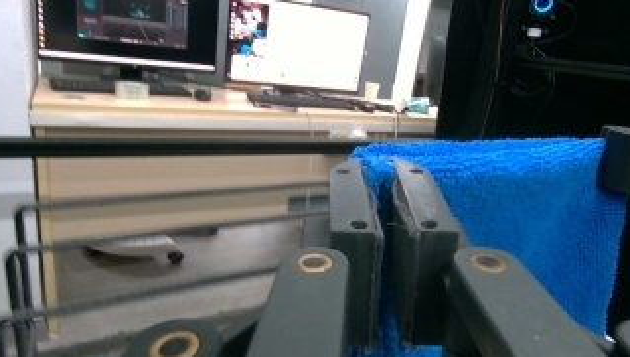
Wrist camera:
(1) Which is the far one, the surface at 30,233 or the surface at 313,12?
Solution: The surface at 313,12
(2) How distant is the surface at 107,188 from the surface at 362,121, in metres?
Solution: 0.92 m
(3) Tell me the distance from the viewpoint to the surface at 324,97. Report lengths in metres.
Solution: 1.91 m
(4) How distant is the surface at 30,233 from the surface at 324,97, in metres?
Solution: 1.20 m
